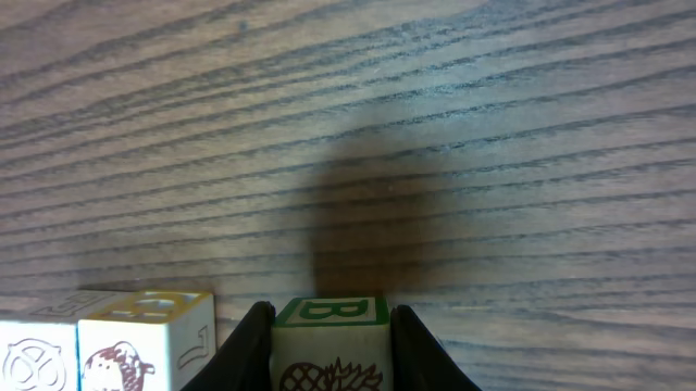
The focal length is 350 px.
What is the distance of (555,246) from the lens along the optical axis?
0.114 m

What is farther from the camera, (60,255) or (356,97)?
(60,255)

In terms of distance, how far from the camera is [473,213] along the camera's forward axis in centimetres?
11.7

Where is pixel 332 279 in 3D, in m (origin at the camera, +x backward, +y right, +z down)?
(-0.126, -0.004, 0.031)

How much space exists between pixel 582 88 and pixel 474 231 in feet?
0.183

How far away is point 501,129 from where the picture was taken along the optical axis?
114mm

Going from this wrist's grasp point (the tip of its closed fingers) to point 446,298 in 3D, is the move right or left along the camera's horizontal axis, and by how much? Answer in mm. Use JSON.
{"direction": "right", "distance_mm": 35}

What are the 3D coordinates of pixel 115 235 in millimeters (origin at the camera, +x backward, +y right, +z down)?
(-138, -90, 16)

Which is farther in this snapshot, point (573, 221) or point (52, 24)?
point (52, 24)

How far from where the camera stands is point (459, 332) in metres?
0.120

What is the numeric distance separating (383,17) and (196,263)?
111 mm

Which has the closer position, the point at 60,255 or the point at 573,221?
the point at 573,221

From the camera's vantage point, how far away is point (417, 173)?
11.9cm

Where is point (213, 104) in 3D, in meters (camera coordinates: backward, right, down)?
(-0.129, -0.048, -0.033)

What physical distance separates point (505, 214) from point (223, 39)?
0.115 meters

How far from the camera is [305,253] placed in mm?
127

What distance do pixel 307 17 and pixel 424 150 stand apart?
61 millimetres

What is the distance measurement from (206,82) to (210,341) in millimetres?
95

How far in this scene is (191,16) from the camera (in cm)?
12.8

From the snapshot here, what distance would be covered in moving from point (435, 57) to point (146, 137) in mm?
110

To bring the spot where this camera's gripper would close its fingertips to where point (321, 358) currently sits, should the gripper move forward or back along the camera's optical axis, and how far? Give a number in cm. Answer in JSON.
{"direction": "back", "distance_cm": 2.0}

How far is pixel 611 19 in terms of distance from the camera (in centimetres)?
10.7

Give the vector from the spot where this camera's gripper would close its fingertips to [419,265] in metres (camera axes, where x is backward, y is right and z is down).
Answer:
(-0.026, 0.026, -0.010)

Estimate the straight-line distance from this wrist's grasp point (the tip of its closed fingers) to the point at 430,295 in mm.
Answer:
39

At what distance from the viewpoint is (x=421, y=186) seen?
11.9 cm
